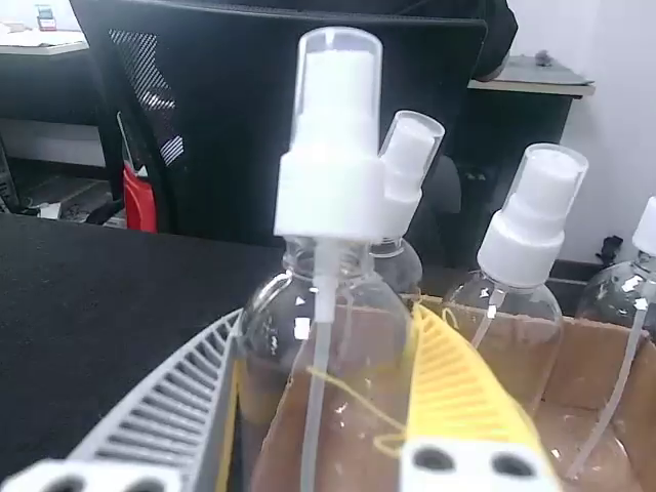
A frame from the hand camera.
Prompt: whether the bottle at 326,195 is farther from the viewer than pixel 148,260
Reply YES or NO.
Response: NO

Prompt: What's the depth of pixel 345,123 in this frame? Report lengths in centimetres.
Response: Estimated at 10.2 cm.

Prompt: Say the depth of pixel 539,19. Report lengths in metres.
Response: Around 1.509 m.

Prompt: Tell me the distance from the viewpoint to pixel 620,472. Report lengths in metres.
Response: That's 0.209 m.

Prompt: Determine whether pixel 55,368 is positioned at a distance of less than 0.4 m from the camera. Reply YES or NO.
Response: YES

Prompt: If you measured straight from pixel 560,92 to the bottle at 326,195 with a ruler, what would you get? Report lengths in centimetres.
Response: Straight line: 153.5 cm.

